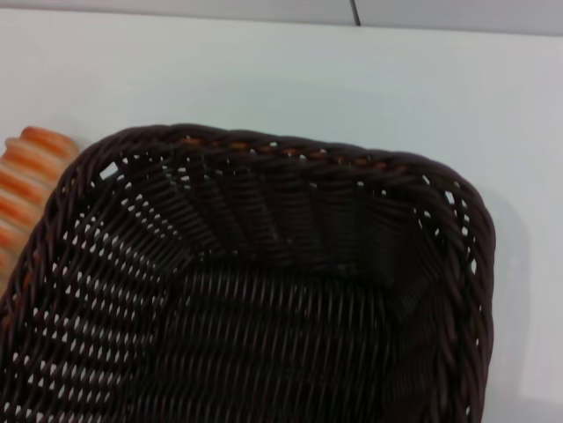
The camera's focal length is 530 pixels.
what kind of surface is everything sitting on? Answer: A plain white, smooth surface.
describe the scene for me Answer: A dark brown woven basket fills most of the view, and it looks empty from what's visible. At the left edge, partly hidden behind the basket, is a ridged tan and orange-brown item that looks like bread. Both are on a white surface, with a greyish strip along the top of the view.
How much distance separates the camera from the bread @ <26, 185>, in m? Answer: That's 0.354 m.
